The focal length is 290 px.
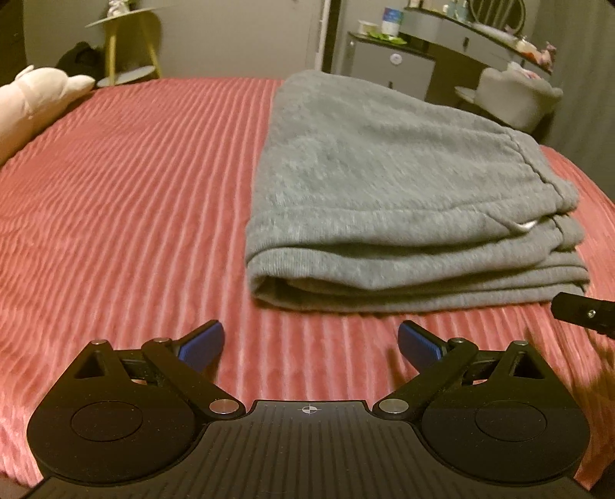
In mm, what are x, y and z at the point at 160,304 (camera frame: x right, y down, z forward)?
(-102, 35, 174)

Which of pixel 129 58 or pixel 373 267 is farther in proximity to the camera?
pixel 129 58

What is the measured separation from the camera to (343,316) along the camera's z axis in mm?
191

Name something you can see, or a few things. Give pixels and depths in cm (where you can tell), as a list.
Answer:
- bed (133,191): 24.4 cm
- pale plush toy (34,99)

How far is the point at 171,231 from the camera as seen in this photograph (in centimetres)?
21.5

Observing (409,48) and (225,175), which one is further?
(409,48)

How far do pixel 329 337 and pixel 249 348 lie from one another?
2.03 inches

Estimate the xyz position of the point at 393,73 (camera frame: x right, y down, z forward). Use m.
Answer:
(0.411, -0.906, 1.212)

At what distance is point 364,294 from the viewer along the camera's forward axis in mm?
187

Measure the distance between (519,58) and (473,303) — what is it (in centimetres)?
172.6

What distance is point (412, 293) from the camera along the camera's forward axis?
0.631 ft

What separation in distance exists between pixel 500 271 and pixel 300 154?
0.186 metres

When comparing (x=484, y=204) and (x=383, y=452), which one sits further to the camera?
(x=484, y=204)

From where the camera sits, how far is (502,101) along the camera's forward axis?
3.428ft

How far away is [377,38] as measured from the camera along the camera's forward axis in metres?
1.194

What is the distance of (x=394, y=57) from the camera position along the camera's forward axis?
1.150 meters

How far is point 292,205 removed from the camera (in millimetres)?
181

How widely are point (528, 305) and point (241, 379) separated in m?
0.251
